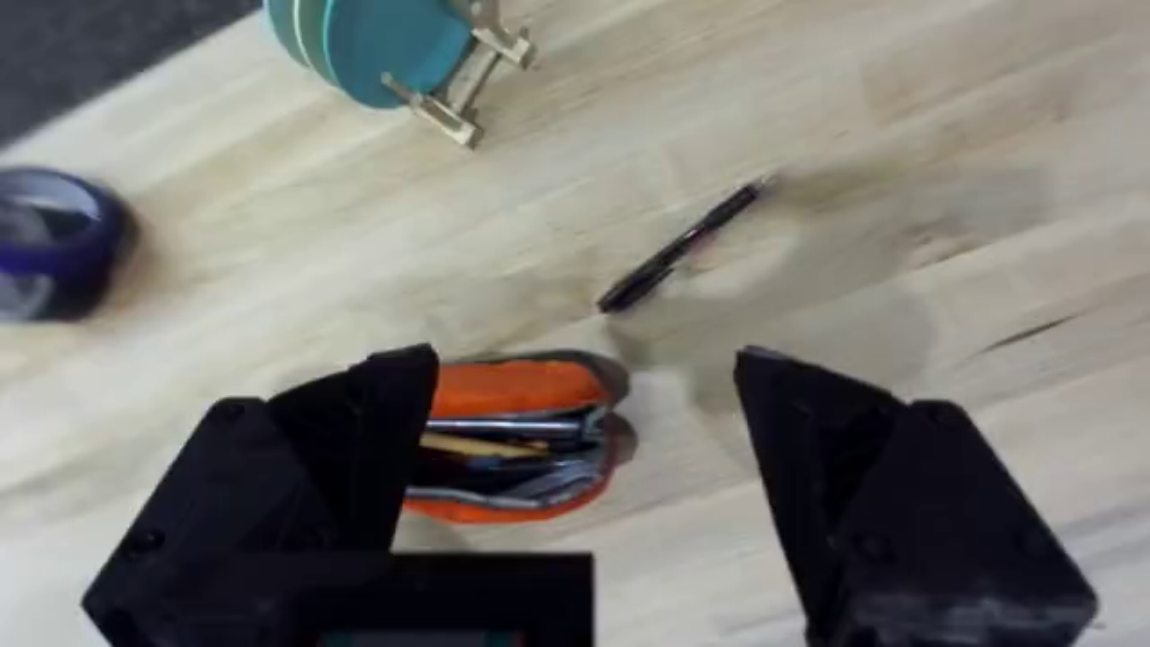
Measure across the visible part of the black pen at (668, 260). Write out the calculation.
Real span ≈ 14.3 cm
Endpoints: (602, 312), (777, 177)
Span in the image = √((777 - 602)² + (312 - 177)²) = 221 px
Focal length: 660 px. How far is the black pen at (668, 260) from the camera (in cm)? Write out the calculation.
Distance = focal length × real span / span in the image = 660 × 14.3 / 221 = 42.7 cm
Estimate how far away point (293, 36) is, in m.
0.40
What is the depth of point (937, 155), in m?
0.40
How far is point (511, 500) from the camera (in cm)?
37.5
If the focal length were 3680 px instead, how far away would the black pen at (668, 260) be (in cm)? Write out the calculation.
Distance = focal length × real span / span in the image = 3680 × 14.3 / 221 = 238.1 cm
